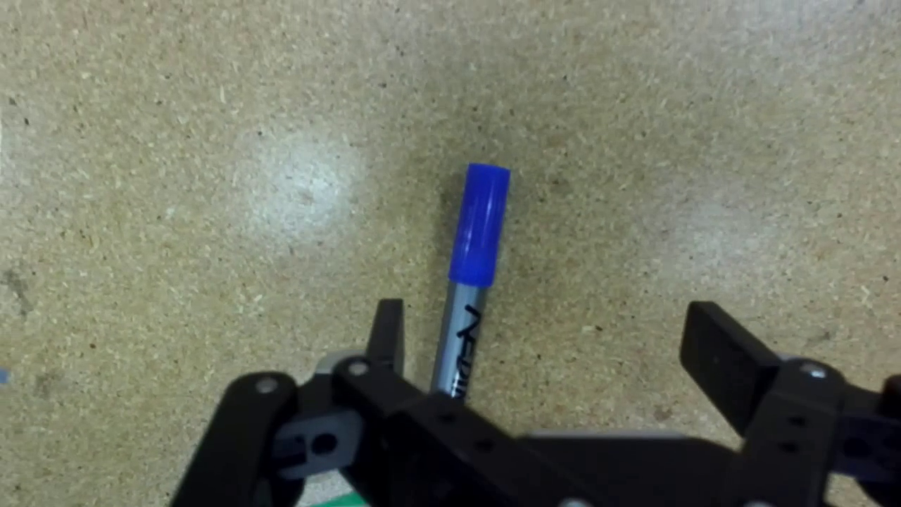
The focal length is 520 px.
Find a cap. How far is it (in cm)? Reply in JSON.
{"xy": [474, 259], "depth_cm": 19.9}
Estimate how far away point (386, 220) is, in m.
0.212
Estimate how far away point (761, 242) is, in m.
0.220
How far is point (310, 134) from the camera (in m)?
0.207
